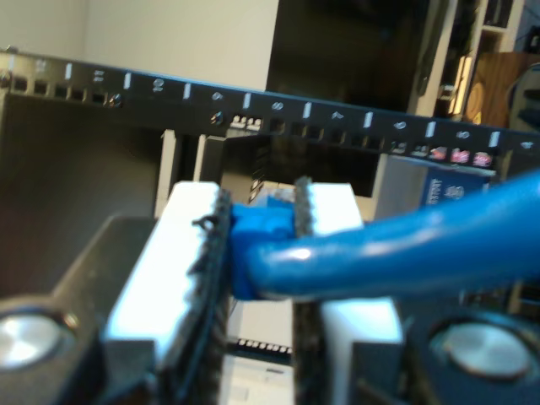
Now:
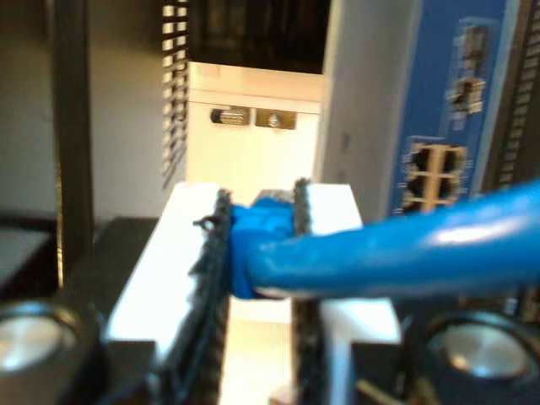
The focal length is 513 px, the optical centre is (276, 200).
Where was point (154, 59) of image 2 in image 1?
hidden
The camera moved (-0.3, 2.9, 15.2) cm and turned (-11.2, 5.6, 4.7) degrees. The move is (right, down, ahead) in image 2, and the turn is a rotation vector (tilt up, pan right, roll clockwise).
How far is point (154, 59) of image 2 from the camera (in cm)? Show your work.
Match in image 1: hidden, so can't triangulate
Depth ≈ 41.8 cm
